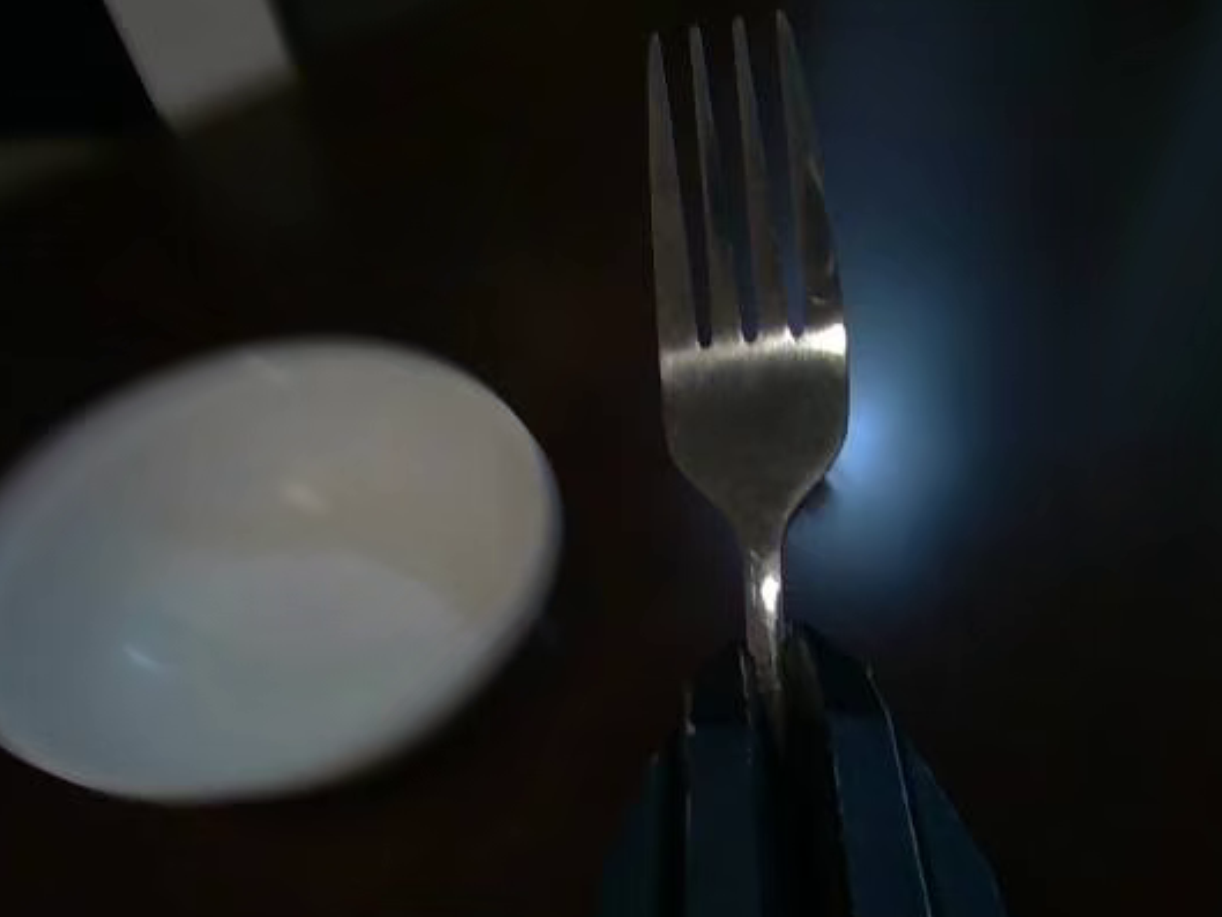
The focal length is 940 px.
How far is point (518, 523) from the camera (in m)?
0.27
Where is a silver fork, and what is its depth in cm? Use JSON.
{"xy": [751, 405], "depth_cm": 12.0}
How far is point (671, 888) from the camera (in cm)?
7.6
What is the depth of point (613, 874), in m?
0.08
